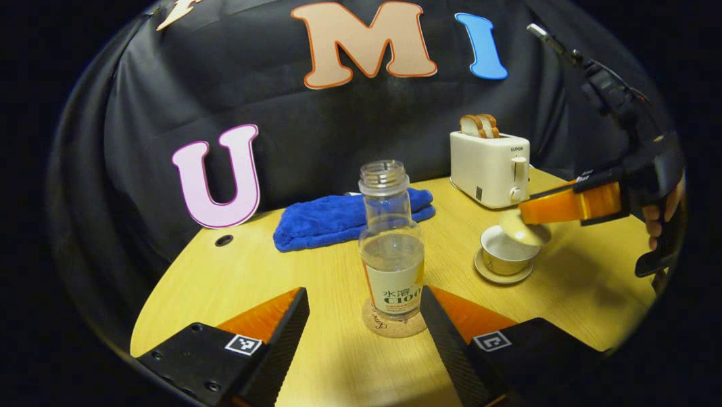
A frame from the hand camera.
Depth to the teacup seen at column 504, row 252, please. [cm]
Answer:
24.1 cm
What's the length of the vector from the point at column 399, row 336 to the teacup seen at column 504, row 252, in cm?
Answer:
18.3 cm
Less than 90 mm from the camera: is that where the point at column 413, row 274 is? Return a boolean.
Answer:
False
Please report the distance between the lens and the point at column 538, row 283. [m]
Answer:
0.213 m
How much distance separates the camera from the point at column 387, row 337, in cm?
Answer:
20.5 cm
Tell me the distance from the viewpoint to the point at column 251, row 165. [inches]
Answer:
20.0 in
